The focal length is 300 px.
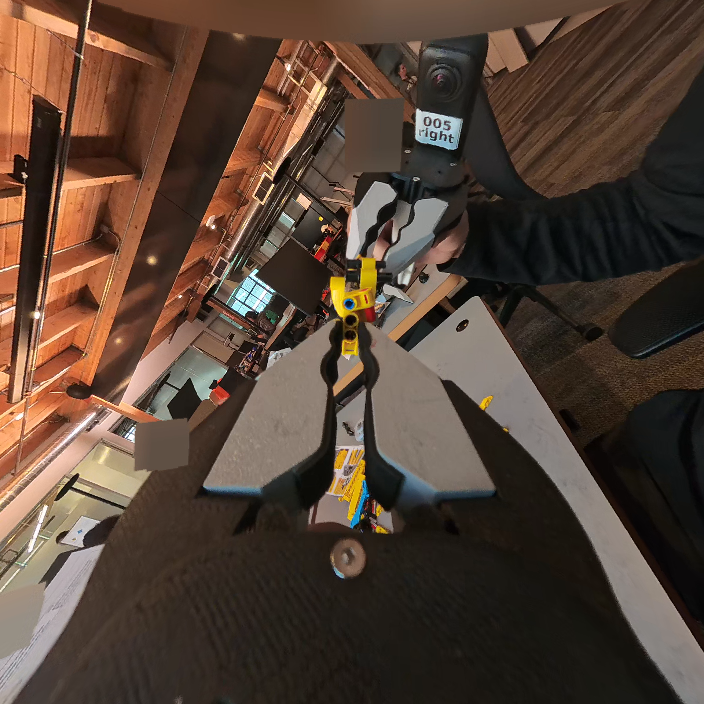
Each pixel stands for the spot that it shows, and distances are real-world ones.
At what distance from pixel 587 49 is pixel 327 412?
467.7 centimetres

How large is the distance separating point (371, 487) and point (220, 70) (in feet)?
14.53

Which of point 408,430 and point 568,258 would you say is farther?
point 568,258

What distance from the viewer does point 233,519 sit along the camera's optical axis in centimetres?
5.9

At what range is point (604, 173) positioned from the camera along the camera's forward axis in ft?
5.39

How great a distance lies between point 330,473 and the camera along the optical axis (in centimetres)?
7.8

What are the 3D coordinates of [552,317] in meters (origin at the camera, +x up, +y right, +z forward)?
(0.159, 0.927, 1.368)

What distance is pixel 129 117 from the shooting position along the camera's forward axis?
3358 mm

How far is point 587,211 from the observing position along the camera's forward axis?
1.044 ft

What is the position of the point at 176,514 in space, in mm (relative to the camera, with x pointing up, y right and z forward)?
(-33, -35, 60)

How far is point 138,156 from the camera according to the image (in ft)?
11.73

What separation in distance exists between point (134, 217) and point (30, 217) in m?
1.59

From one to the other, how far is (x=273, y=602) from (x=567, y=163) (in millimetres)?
2784

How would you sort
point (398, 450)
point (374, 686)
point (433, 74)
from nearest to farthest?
point (374, 686), point (398, 450), point (433, 74)

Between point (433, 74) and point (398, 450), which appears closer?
point (398, 450)

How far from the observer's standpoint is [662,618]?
227mm

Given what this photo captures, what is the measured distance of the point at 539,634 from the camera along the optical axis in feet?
0.14
